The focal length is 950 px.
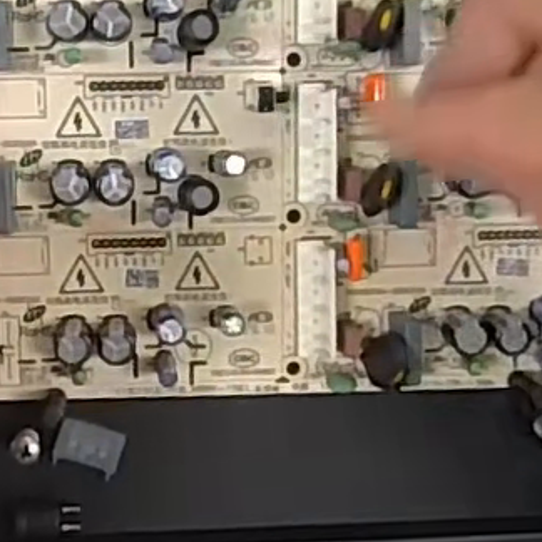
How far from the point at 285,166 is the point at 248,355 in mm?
53

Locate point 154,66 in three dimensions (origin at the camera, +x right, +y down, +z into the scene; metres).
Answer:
(-0.030, -0.054, 0.247)

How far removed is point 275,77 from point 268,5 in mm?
19

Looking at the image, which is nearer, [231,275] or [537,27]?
[537,27]

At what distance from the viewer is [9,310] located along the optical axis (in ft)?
0.83

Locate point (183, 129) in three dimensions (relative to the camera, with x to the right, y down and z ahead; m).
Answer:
(-0.023, -0.038, 0.252)

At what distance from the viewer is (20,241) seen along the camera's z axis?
9.84 inches

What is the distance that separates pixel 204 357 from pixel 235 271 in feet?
0.08

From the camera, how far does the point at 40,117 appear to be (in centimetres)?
24.5

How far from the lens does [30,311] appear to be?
0.25m

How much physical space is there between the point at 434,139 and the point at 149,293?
0.344ft

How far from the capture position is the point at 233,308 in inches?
10.40

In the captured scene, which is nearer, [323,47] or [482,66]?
[482,66]

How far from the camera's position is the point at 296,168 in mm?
259

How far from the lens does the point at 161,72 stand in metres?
0.25

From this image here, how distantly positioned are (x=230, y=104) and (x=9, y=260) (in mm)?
73

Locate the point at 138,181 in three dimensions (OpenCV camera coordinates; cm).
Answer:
(-3.5, -2.4, 25.3)

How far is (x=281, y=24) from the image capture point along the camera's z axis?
251 millimetres

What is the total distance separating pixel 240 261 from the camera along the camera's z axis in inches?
10.32

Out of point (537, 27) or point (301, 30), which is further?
point (301, 30)
